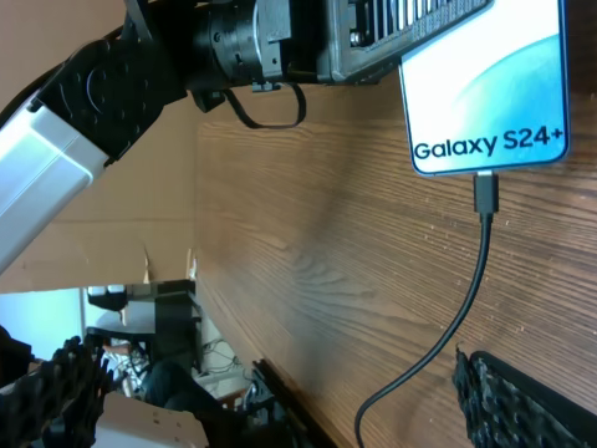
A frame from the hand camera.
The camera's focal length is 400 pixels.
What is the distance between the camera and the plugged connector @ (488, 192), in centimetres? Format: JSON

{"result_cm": 21.5}

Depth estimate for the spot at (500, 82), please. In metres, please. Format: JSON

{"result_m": 0.196}

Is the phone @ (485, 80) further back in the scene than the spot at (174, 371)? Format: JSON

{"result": false}

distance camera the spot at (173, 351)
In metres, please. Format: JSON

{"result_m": 3.564}

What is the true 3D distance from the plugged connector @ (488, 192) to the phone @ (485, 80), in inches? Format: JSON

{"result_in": 2.2}

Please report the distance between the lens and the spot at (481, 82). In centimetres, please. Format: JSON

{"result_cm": 20.0}

